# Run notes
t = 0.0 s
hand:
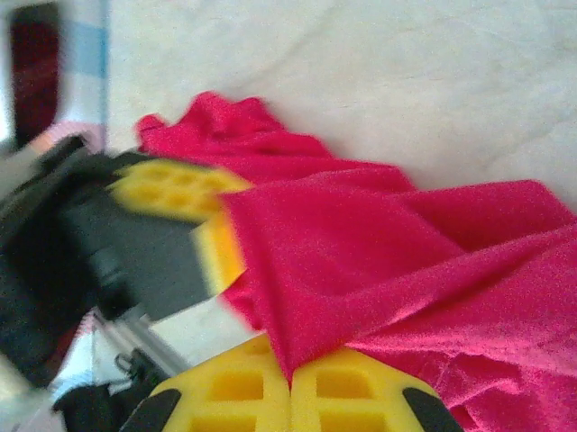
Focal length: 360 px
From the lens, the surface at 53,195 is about 12.6 cm away.
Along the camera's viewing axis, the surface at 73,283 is 13.4 cm out.
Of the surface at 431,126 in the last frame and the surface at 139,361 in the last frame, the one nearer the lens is the surface at 431,126 in the last frame.
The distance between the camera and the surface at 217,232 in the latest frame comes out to 13.0 cm.
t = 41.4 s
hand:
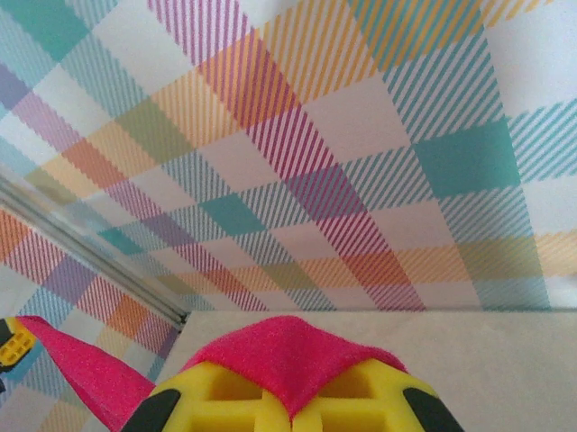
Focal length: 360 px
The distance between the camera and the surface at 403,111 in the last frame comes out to 35.0 cm.
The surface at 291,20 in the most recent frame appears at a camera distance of 31.5 cm.
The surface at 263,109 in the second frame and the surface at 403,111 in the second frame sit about 15.1 cm from each other.
